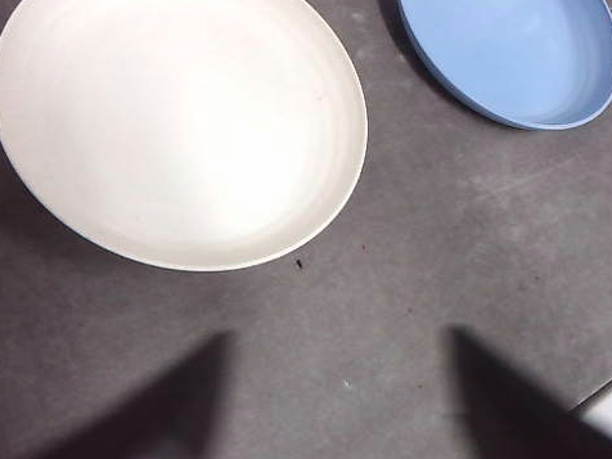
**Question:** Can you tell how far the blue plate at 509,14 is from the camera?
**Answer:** 46.1 centimetres

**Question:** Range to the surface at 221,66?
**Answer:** 36.3 centimetres

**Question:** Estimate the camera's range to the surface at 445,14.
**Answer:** 43.6 centimetres

